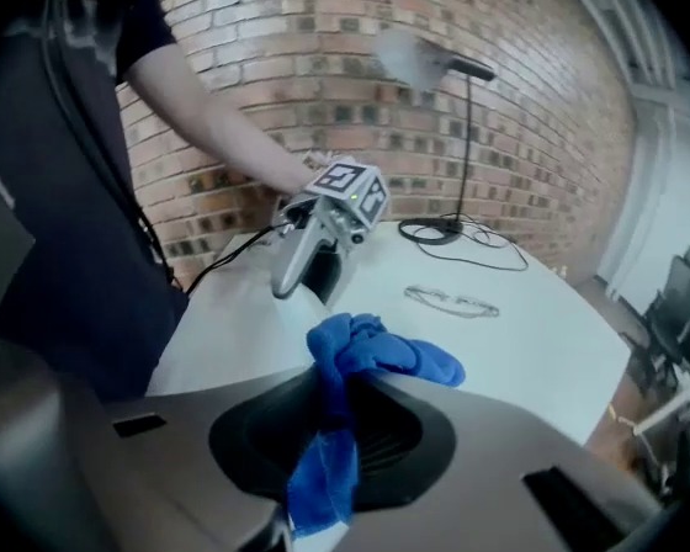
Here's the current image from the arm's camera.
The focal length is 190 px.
Input: Please report the distance between the lens and point <191, 239>. Report lengths in centimeters. No need to be exact.
Output: 45 cm
Input: Is point <444, 205> nearer to the point the photo was taken from than point <218, 176>? (Y/N)
Output: N
Input: Tell me how far into the scene point <345, 373> sits, measured from the camera. Report lengths in centimeters. No need to be exact.
Output: 10 cm
Input: Depth reading at point <340, 243> in centimeters? No need to be exact.
Output: 25 cm
Input: For this photo, is point <242, 357> or point <196, 218> closer to the camera?
Output: point <242, 357>
